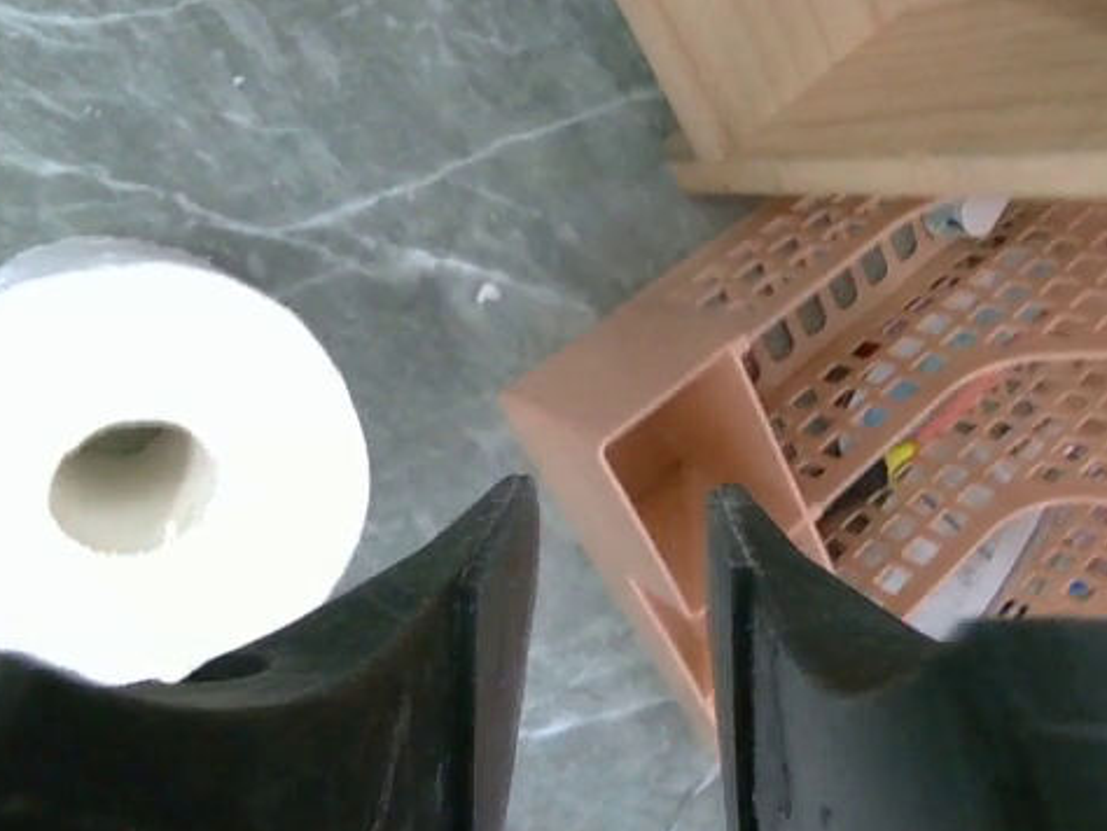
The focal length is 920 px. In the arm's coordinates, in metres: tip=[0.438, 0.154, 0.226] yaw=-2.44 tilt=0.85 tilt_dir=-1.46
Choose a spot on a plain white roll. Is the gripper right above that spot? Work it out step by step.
Plain white roll: at (124, 472)
Going straight down, the gripper lands at: (319, 323)
Offset right in the image ≈ -0.069 m
Offset up in the image ≈ -0.023 m
Image right, in the arm's axes = (cos(yaw), sin(yaw)) = (cos(-2.44), sin(-2.44)) = (-0.764, -0.645)
Image up, in the arm's axes = (-sin(yaw), cos(yaw)) = (0.645, -0.764)
Move = offset right × image right + offset up × image up = -0.069 × (-0.764, -0.645) + (-0.023) × (0.645, -0.764) = (0.038, 0.062) m
New position = tip + move = (0.438, 0.154) + (0.038, 0.062) = (0.476, 0.216) m
Distance to move = √(0.038² + 0.062²) = 0.073 m
Lined up (within 0.02 m)? 0.073 ≥ 0.02, so no
